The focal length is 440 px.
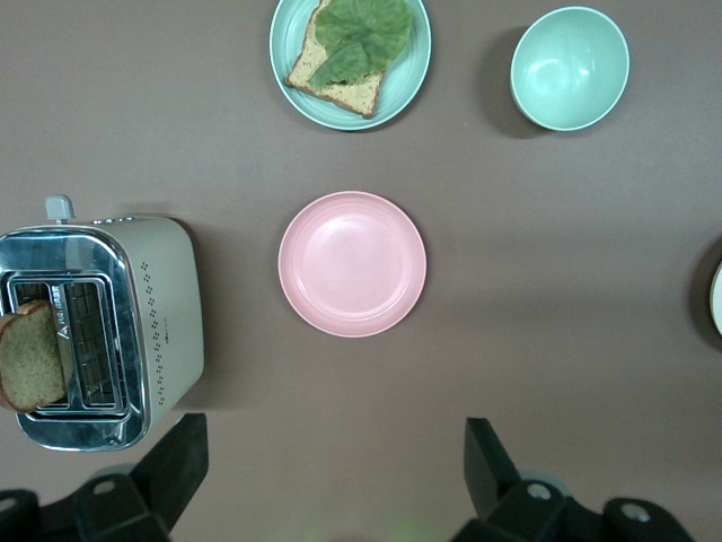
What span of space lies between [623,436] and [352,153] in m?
0.568

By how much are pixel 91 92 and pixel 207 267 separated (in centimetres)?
27.5

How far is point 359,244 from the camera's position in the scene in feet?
1.980

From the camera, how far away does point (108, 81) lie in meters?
0.574

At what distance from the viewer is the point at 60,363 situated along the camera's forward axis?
470mm

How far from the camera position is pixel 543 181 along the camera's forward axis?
0.578 metres

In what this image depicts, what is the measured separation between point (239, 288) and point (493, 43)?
468 mm

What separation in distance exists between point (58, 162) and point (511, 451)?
0.769m

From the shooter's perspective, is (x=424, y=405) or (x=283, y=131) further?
(x=424, y=405)

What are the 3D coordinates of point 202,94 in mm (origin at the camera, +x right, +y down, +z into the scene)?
(-214, -240, 573)

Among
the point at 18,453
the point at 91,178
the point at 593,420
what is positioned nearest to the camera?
the point at 91,178

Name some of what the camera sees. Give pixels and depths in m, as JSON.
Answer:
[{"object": "toaster", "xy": [103, 328], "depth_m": 0.457}]

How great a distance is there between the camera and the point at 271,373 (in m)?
0.646

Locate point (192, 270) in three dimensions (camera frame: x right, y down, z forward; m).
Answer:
(-0.232, -0.007, 0.588)

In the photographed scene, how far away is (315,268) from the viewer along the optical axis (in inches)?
24.09

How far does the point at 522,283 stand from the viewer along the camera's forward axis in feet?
1.986

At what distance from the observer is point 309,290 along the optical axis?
617mm
